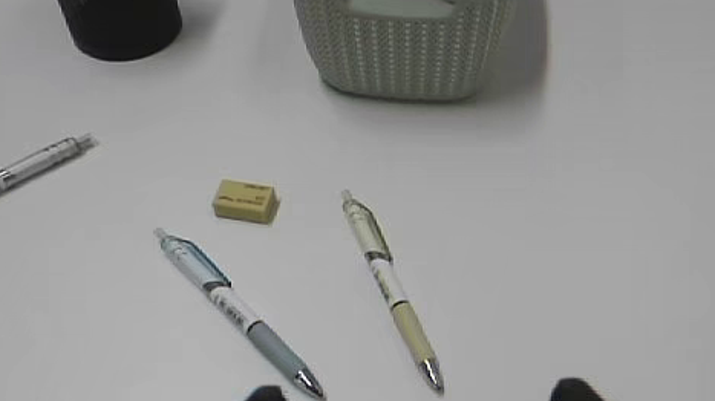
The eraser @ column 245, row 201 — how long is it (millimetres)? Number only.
36
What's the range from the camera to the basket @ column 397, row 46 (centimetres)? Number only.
46.8
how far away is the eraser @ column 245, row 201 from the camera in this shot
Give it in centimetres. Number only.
43.9
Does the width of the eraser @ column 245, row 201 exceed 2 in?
no
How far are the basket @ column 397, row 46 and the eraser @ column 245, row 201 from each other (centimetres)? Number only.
13.5
